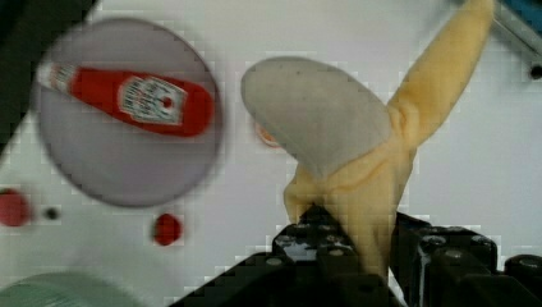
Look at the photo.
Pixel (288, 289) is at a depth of 10.6 cm.
